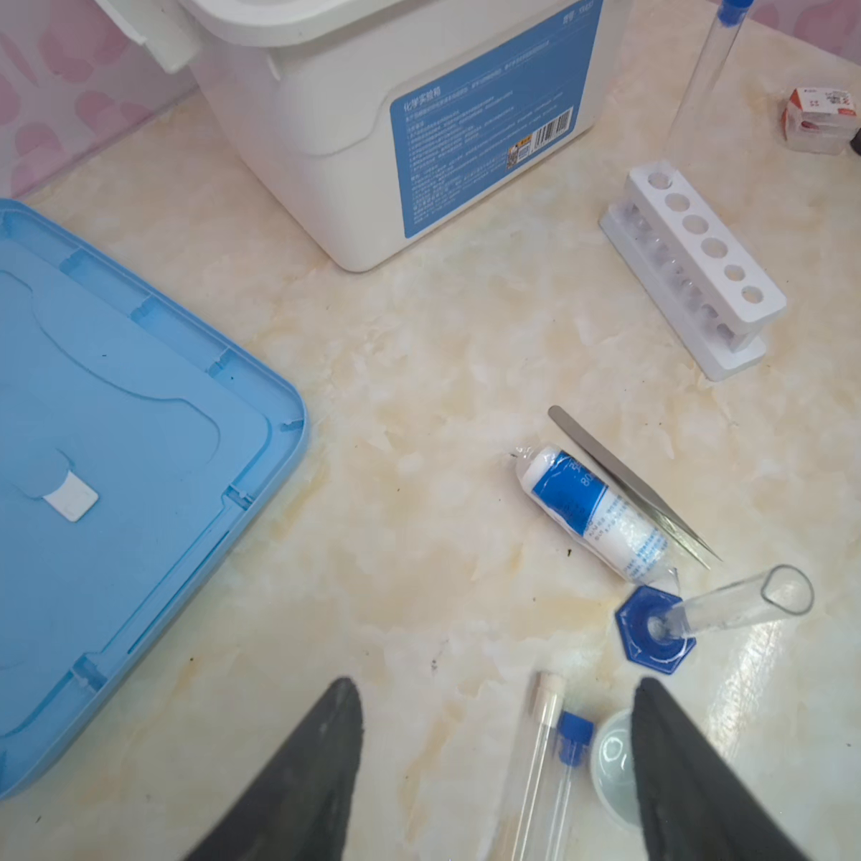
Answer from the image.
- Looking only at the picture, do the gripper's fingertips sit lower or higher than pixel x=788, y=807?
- Higher.
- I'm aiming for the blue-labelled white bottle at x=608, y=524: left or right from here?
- Right.
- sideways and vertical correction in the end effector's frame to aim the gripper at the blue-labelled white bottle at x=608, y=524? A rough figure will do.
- Right 7 cm, down 7 cm.
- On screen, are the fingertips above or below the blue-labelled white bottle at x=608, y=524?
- Below.
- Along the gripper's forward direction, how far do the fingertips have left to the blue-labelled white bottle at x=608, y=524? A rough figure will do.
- Roughly 15 cm.
